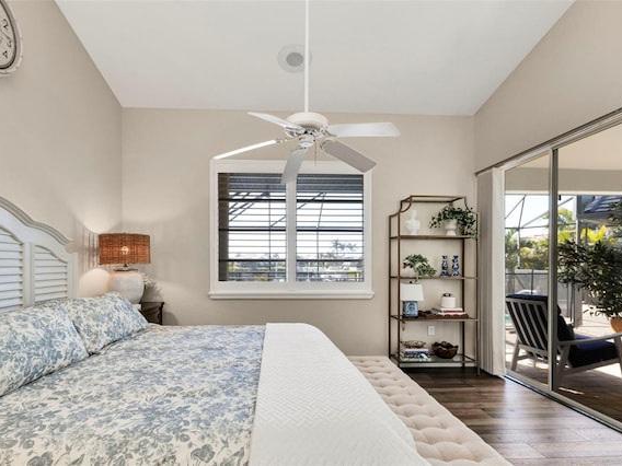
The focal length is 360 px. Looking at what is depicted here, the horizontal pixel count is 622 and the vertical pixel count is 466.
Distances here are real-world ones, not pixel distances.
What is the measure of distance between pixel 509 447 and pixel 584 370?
110cm

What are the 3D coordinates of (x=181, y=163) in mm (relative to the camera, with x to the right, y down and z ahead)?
(-1432, -766, 3890)

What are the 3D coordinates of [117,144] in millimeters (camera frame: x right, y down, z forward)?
(-2067, -942, 3743)

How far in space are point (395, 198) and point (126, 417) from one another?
11.3ft

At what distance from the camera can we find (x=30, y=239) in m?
2.33

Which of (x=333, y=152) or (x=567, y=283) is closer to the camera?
(x=333, y=152)

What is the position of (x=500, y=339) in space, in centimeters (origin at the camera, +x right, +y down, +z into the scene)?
(197, 111, 381)

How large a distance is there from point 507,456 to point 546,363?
135cm

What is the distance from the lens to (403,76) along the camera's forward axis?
359cm

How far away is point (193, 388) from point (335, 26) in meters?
2.94

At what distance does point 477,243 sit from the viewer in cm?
402

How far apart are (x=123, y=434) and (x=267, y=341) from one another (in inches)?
45.6

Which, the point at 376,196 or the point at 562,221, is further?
the point at 376,196

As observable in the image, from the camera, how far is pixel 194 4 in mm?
2823

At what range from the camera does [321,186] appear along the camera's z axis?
4.05 meters

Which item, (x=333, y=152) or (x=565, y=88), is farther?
(x=565, y=88)

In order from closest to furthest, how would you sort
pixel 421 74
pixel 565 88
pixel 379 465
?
pixel 379 465, pixel 565 88, pixel 421 74

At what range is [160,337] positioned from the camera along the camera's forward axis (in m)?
2.39

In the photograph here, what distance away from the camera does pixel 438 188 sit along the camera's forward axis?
4.17 meters

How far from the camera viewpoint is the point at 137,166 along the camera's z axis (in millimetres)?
3842

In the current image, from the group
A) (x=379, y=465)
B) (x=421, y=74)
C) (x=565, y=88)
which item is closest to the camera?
(x=379, y=465)

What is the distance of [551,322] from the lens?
316 cm

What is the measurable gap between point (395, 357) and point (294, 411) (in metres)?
2.95
